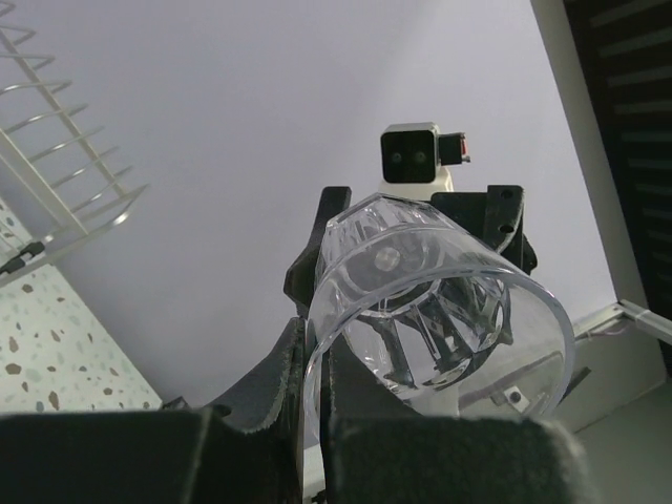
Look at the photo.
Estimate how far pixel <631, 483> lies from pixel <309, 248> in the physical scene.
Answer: They're about 295.9 cm apart.
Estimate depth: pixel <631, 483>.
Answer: That's 231.0 cm.
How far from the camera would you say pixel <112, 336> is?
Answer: Around 73.7 cm.
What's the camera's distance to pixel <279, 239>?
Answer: Looks like 76.3 cm.
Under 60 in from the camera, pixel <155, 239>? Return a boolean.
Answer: true
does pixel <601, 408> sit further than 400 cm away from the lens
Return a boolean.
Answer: false
